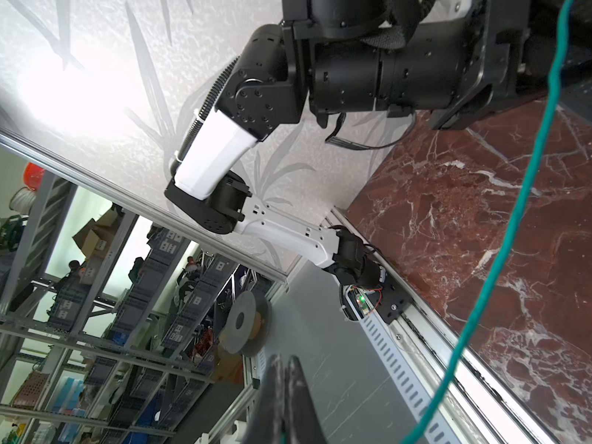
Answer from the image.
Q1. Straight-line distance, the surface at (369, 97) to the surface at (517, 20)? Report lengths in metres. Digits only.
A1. 0.089

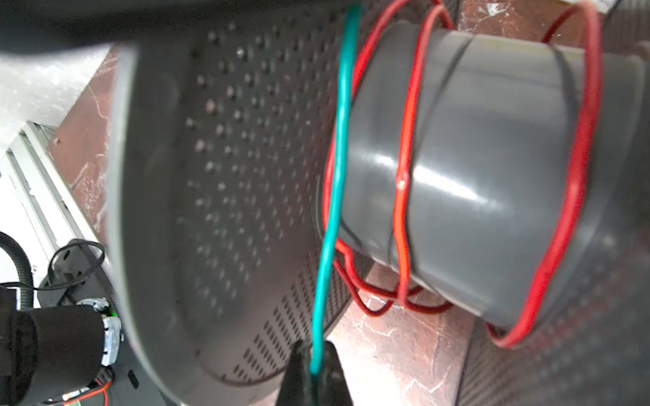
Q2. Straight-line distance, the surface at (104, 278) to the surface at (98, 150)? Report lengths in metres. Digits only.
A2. 0.139

